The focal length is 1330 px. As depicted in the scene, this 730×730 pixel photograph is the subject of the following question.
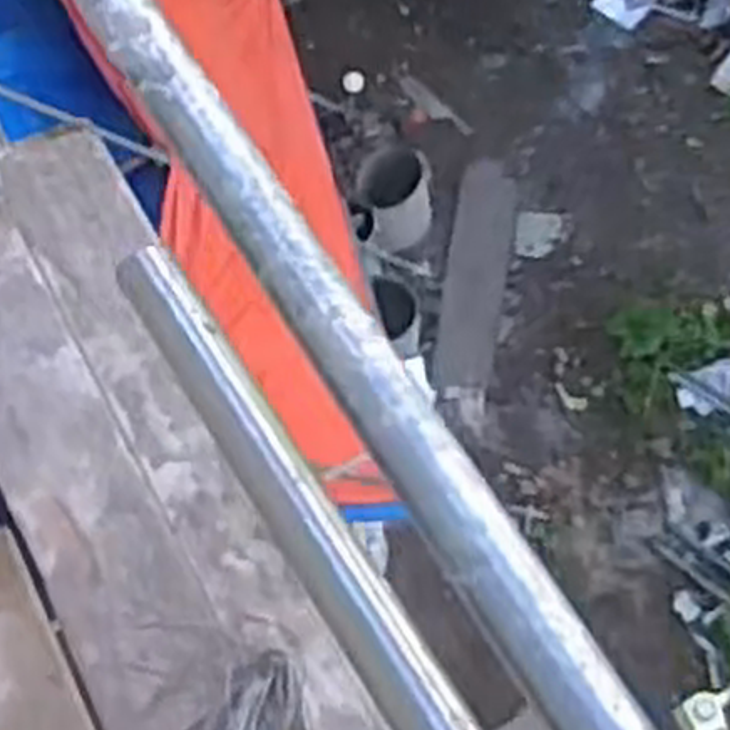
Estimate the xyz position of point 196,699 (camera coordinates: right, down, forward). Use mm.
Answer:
(-170, 334, 1355)

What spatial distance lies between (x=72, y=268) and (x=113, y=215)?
98 mm

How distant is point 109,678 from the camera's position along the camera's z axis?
1.37 m

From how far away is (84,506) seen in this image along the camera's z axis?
1.46 meters

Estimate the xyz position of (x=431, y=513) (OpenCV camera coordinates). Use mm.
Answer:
(35, 80, 737)

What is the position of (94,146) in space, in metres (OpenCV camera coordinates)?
(-0.359, -0.289, 1.735)

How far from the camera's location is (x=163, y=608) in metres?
1.40

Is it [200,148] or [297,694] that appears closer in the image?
[200,148]

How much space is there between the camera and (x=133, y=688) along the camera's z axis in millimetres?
1364

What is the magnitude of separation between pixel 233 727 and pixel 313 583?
50.8cm

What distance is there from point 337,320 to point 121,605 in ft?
2.35

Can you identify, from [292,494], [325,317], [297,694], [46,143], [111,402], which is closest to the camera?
[325,317]

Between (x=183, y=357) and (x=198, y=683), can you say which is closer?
(x=183, y=357)

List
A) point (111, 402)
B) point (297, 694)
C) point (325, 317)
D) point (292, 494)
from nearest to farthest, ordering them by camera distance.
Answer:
point (325, 317)
point (292, 494)
point (297, 694)
point (111, 402)

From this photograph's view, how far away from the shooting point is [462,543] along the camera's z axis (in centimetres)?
72.7

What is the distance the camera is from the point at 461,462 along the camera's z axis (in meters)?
0.74

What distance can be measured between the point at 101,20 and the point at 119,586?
713 mm

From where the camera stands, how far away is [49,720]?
4.407 ft

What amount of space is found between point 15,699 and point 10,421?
31.4 cm

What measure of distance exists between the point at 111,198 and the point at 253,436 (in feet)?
2.88

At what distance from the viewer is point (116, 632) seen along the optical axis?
138.8 cm

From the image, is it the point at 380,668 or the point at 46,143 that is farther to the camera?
the point at 46,143

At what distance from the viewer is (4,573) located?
54.88 inches
